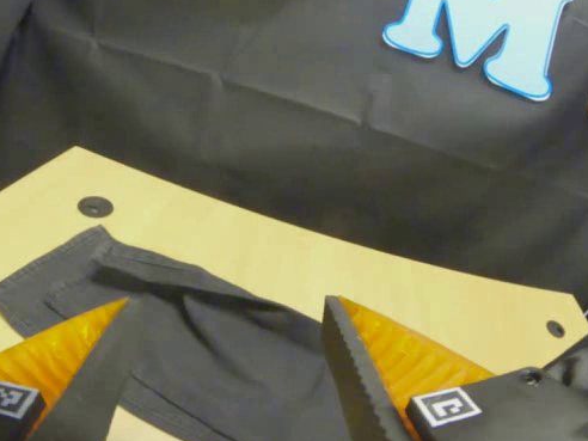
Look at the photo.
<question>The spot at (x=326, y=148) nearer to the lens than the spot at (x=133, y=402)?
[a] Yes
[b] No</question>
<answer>[b]</answer>
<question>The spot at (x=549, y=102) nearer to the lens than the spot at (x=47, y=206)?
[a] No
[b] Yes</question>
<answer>[a]</answer>
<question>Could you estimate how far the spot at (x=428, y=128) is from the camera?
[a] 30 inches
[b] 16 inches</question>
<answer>[a]</answer>
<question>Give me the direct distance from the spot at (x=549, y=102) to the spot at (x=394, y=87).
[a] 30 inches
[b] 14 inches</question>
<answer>[b]</answer>
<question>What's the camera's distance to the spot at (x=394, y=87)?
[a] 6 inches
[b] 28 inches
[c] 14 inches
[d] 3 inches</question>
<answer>[b]</answer>
